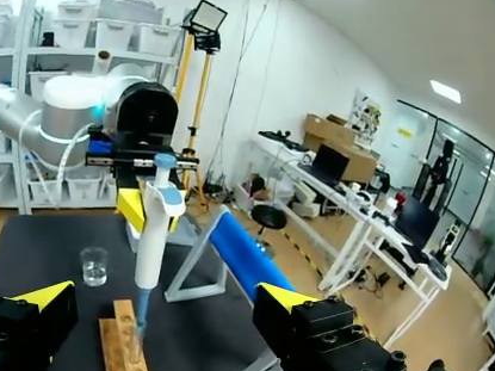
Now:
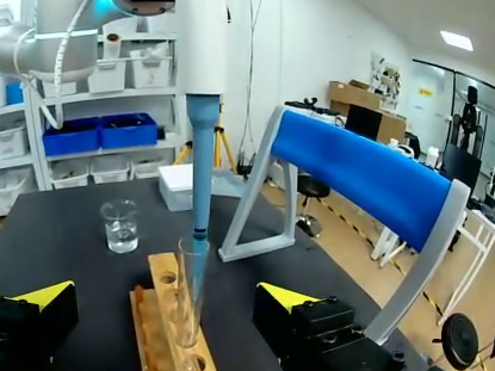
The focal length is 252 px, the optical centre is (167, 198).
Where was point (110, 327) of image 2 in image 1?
[85, 342]
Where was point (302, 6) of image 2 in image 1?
[295, 39]
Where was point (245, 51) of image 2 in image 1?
[229, 77]
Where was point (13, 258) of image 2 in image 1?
[10, 281]
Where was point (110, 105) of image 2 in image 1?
hidden
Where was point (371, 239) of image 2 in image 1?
[321, 270]
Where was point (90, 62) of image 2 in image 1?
[82, 153]
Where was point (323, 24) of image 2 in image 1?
[313, 58]
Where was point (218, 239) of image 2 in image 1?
[166, 282]
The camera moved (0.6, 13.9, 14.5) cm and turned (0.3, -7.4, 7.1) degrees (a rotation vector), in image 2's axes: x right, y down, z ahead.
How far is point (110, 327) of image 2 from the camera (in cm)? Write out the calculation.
In image 1: (85, 342)
Lens distortion: too large to triangulate
Depth by eye ≈ 31.7 cm
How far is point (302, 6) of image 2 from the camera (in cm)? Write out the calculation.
In image 1: (295, 39)
Lens distortion: too large to triangulate
Depth by eye ≈ 201.4 cm
